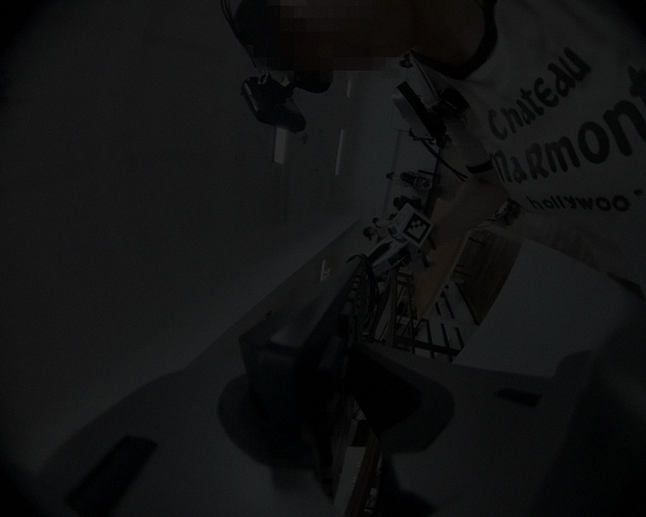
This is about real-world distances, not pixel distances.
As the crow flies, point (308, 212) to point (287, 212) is 0.8 meters.
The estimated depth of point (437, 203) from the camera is 1.5 meters.
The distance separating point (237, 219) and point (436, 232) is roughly 2.6 meters.
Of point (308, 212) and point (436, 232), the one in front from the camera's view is point (436, 232).
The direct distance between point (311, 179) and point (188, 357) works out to 3.6 meters.
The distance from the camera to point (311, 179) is 3.5 meters.
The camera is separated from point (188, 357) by 0.8 meters.
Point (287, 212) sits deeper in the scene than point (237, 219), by 0.8 meters.
